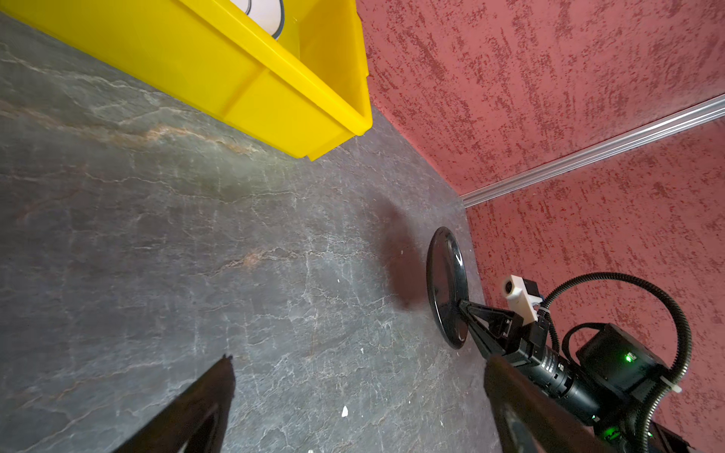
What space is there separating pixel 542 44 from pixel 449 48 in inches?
6.51

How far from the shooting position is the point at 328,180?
335 millimetres

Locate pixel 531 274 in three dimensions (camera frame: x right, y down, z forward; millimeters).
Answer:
(505, 137, 749)

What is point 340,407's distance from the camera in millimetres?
251

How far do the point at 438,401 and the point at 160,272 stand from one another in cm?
41.0

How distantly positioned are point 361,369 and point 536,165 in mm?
807

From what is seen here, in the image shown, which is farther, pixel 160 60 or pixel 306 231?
pixel 306 231

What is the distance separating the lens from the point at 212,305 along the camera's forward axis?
18.9 centimetres

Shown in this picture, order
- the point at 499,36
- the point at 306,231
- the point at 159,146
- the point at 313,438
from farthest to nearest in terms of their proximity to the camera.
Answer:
the point at 499,36, the point at 306,231, the point at 313,438, the point at 159,146

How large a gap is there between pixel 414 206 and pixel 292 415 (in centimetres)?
40.6

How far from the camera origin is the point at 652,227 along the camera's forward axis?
61.9 cm

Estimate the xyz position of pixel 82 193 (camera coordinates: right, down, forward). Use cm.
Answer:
(-16.5, -1.7, 15.1)

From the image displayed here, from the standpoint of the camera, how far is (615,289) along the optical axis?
2.069ft

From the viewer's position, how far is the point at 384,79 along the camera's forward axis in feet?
1.666

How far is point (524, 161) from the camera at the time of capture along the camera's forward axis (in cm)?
76.3

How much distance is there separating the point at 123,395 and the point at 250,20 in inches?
8.55

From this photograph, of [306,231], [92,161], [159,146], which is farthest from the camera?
[306,231]

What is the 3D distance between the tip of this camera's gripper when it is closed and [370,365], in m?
0.231

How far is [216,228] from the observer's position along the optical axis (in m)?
0.206

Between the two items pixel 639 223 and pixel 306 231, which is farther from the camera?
pixel 639 223

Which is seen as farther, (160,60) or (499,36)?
(499,36)

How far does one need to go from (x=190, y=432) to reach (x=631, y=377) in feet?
1.409

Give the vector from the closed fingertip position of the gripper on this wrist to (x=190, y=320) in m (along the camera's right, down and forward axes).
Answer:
(-0.116, 0.011, 0.081)

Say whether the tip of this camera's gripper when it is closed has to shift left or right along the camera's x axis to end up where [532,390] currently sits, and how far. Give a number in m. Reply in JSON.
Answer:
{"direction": "right", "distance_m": 0.051}

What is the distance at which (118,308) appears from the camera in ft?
0.489

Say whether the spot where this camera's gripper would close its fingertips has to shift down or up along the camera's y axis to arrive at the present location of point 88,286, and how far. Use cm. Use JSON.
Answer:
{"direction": "up", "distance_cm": 1.9}

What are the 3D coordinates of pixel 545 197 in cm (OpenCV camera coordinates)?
(57.0, -7.9, 78.0)
